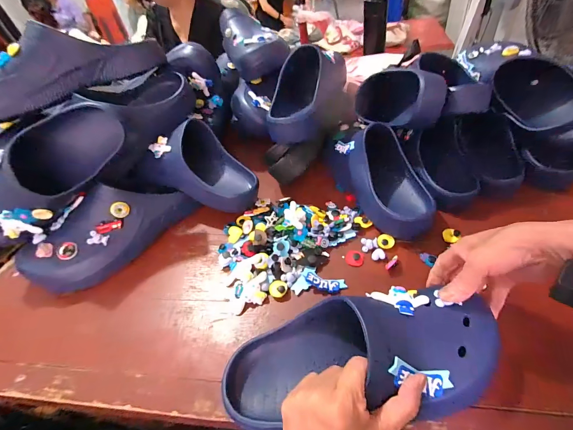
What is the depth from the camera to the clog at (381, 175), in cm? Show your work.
Edges: (349, 127), (415, 239)
Physical span across the view ≈ 21.5 cm
Apparent span = √((415 - 349)² + (239 - 127)²) = 130 px
Focal length ≈ 280 px
Distance = focal length × physical span / apparent span = 280 × 21.5 / 130 = 46.3 cm
